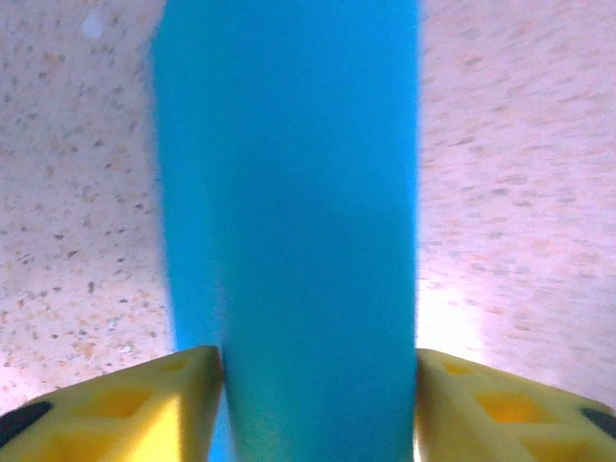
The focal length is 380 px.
Operator: What's the range from the camera to the point at (72, 283), in centimetres? Digits only.
Robot: 13.9
Operator: What's the range from the camera to the point at (440, 241), in centimetres? Digits only.
Robot: 15.6
Operator: What's the range from the camera to the point at (204, 447), in centimetres? Digits only.
Robot: 8.3
Operator: What's the range from the camera to the point at (134, 142), in centimetres? Digits only.
Robot: 13.7
Operator: What's the range from the camera to the point at (494, 68), in centimetres? Digits only.
Robot: 15.2
Operator: What's the range from the camera to the point at (344, 149), in centimetres? Digits only.
Robot: 7.0
Operator: is the point at (368, 358) closer than 10cm to the camera
Return a boolean.
Robot: True
